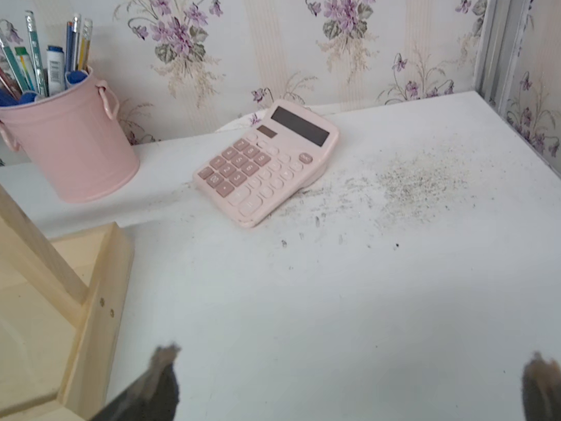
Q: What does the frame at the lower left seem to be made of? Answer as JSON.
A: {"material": "wood"}
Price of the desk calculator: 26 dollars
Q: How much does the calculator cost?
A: The calculator costs 26 dollars.
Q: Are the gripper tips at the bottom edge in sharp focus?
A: No, the dark tips at the bottom edge look blurry.
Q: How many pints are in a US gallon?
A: There are 8 pints in a US gallon.
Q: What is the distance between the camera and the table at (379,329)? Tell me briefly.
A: About 0.261 m from the camera.
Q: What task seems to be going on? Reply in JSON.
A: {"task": "cleaning scattered dark crumbs off a white surface"}
